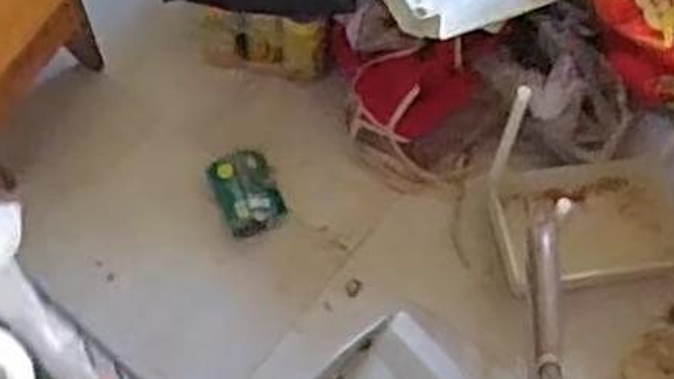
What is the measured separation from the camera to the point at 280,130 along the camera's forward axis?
59.69 inches

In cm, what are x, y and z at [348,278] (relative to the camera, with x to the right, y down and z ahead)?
(1.9, 13.2, 145.6)

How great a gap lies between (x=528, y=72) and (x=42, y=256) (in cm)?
75.5

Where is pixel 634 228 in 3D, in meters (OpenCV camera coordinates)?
(0.462, 0.061, 1.486)

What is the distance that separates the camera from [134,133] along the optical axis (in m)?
1.508

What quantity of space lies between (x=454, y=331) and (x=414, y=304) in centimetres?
7.2

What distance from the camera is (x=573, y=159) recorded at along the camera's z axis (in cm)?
154.4

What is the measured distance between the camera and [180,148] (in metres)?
1.505

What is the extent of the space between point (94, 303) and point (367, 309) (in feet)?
1.276

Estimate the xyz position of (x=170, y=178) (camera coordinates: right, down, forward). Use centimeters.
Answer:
(-24.9, -1.7, 149.5)

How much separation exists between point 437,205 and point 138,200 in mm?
452

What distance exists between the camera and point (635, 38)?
138.6 cm

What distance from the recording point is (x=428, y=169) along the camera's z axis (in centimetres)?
151.2

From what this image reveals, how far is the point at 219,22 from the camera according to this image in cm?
162.0

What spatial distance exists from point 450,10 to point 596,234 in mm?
432

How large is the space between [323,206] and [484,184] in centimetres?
25.4

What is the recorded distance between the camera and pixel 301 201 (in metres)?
1.492

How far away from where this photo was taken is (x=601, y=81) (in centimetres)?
149.7
